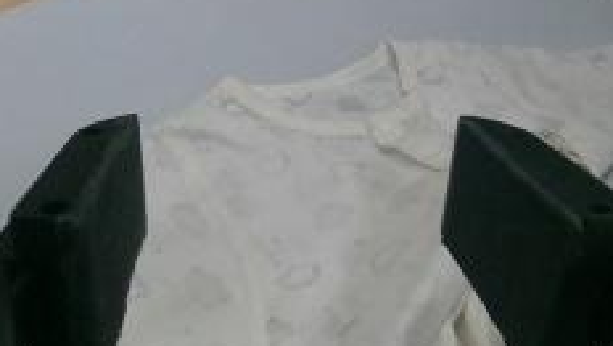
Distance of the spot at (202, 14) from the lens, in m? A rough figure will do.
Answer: Around 0.35 m
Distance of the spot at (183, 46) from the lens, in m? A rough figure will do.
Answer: Around 0.33 m
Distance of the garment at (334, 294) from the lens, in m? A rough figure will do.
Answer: Around 0.25 m
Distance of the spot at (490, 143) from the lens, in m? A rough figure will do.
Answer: Around 0.10 m
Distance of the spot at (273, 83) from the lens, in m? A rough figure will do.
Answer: Around 0.33 m
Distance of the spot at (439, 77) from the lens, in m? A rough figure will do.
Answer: Around 0.36 m
